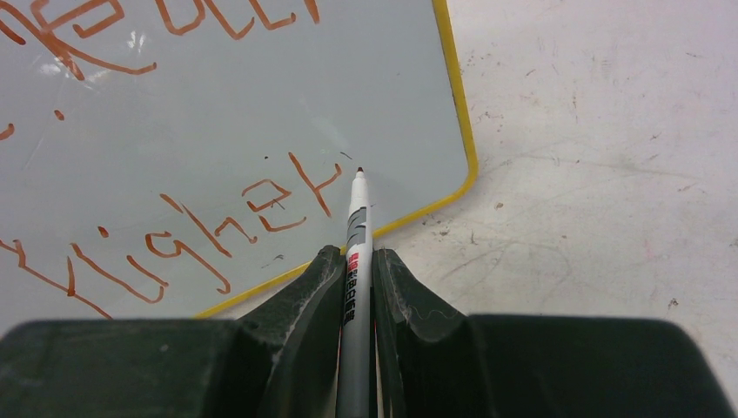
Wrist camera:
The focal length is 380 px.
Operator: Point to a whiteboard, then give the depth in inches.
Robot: column 383, row 104, 7.2 inches
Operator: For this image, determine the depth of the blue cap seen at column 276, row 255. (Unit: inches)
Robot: Not in this picture
